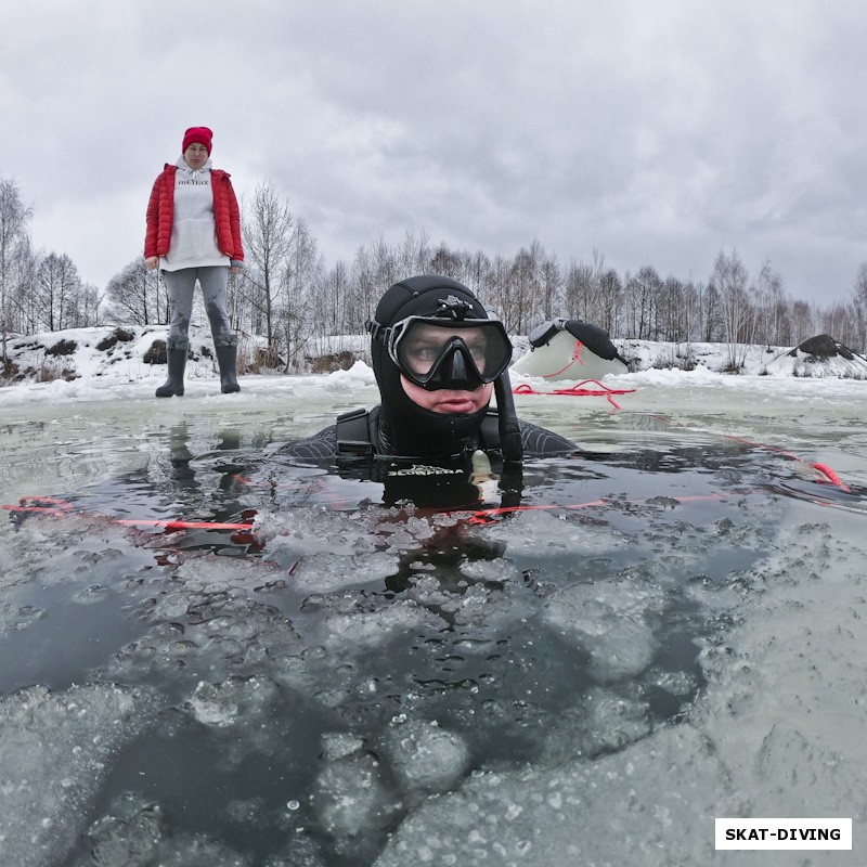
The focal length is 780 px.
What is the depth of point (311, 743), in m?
1.44
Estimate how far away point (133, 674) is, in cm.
154.1
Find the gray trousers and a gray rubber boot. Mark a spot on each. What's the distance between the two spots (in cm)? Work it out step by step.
Gray trousers: pixel (185, 303), depth ~ 483.7 cm
Gray rubber boot: pixel (173, 373), depth ~ 498.0 cm
Gap in the image plane ~ 43.4 cm
Depth gap = 498.0 - 483.7 = 14.3 cm
Distance = sqrt(gap in the image plane**2 + depth gap**2) = sqrt(43.4**2 + 14.3**2) = 45.7 cm
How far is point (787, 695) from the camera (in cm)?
148.8
